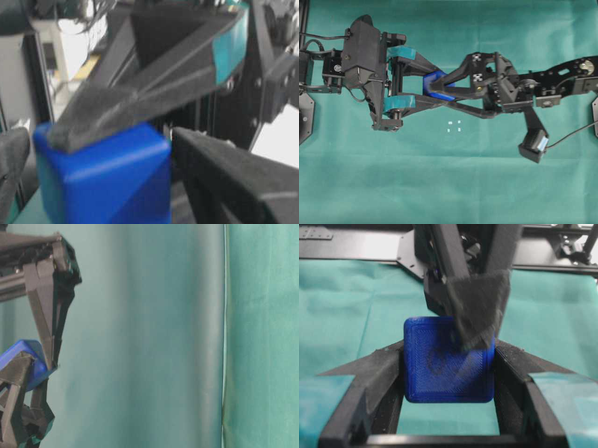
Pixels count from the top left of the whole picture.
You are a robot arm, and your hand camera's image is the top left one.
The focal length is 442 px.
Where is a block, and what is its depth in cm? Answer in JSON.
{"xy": [105, 189], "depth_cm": 14.3}
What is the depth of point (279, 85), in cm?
20.8
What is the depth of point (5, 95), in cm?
62.9
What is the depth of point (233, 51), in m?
0.18
